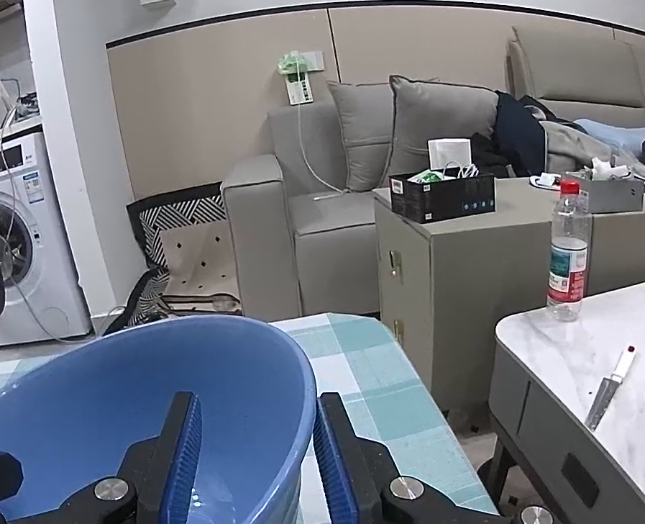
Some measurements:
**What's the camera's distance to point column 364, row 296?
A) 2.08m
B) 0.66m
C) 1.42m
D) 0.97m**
C) 1.42m

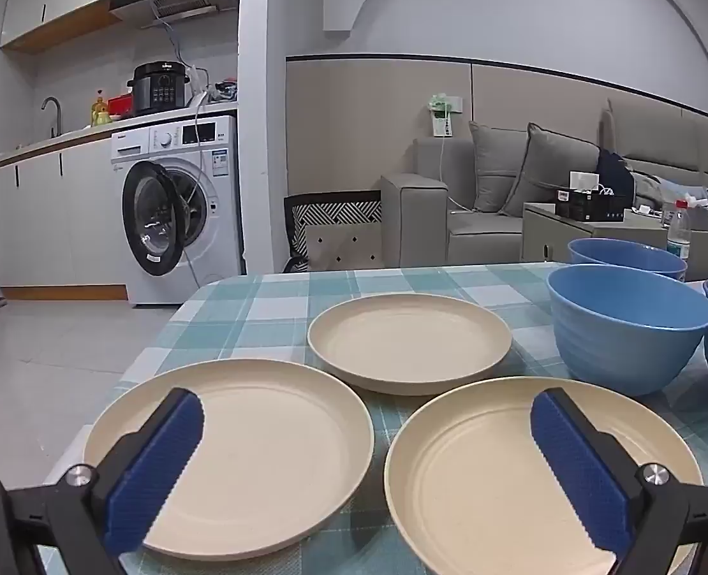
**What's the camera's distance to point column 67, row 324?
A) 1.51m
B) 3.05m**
A) 1.51m

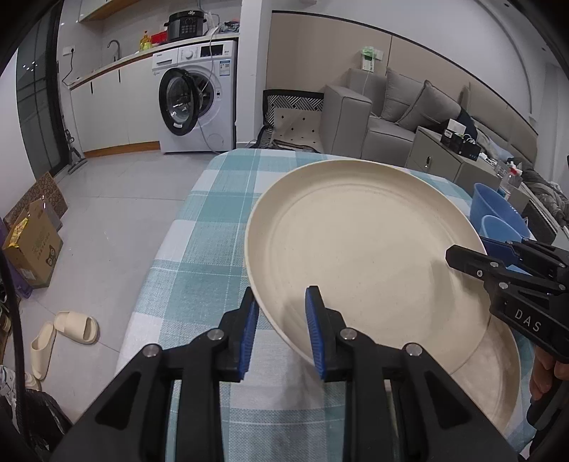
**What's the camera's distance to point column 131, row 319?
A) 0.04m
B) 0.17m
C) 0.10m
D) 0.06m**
B) 0.17m

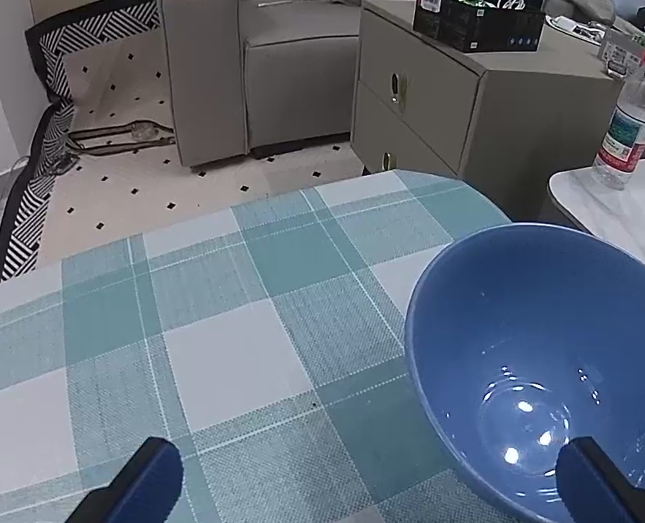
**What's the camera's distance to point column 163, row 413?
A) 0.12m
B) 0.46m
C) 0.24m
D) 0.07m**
C) 0.24m

